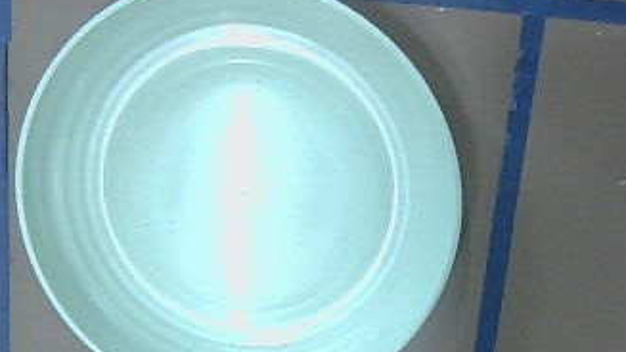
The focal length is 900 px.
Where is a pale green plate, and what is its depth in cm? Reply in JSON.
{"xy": [240, 192], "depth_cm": 40.9}
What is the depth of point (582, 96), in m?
0.391
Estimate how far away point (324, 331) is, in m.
0.418
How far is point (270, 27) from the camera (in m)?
0.382
